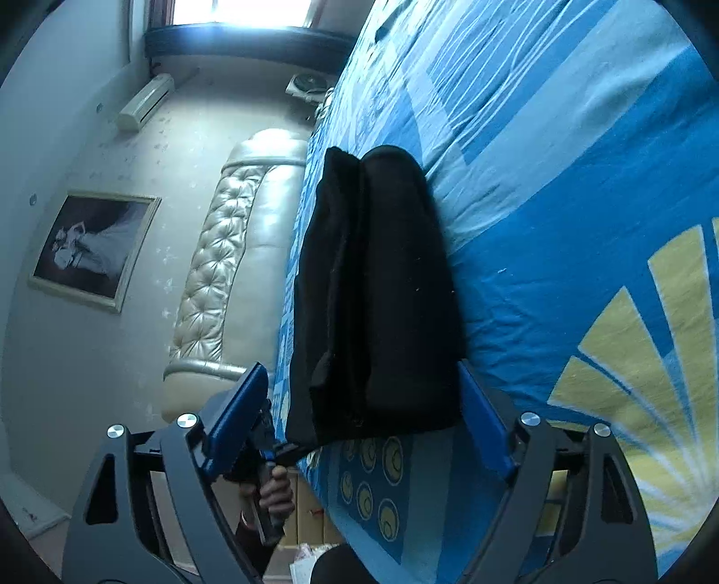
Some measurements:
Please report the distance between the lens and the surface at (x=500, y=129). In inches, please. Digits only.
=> 4.4
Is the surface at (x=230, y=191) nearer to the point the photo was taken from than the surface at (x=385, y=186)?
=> No
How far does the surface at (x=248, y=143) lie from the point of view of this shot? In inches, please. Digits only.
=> 63.7
